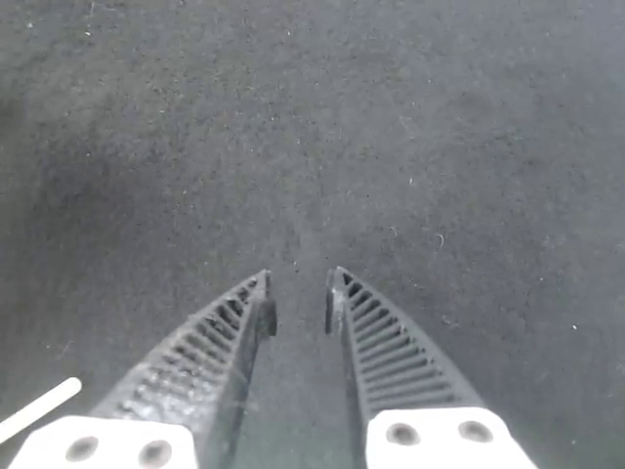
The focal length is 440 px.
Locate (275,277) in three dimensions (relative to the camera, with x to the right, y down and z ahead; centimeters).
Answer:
(-1.2, 1.9, 16.9)

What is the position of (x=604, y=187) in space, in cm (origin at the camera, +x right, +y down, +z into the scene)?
(11.9, -1.6, 17.8)

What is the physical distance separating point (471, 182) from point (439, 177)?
0.012 meters

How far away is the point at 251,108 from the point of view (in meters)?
0.191

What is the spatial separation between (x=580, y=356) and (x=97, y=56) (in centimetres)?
23.2

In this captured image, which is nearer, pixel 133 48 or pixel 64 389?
pixel 64 389

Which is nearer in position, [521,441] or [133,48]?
[521,441]

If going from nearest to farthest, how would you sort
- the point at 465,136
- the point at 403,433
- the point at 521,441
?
1. the point at 403,433
2. the point at 521,441
3. the point at 465,136

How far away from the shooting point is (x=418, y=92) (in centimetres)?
19.2

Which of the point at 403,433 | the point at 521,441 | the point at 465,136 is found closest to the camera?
the point at 403,433

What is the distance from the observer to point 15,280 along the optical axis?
0.170 metres

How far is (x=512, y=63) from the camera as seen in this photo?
0.641 ft

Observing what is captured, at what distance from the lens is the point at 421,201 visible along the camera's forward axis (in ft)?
0.581

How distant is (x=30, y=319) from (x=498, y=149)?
0.636ft

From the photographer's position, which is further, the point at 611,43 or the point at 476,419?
the point at 611,43

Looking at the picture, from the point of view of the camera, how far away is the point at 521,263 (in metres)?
0.169

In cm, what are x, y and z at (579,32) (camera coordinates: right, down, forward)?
(12.3, -8.8, 20.0)

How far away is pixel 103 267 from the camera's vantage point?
0.561ft

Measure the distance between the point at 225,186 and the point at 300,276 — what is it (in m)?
0.048

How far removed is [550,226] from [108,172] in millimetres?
178

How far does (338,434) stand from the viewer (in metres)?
0.153

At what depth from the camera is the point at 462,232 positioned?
17.3 centimetres
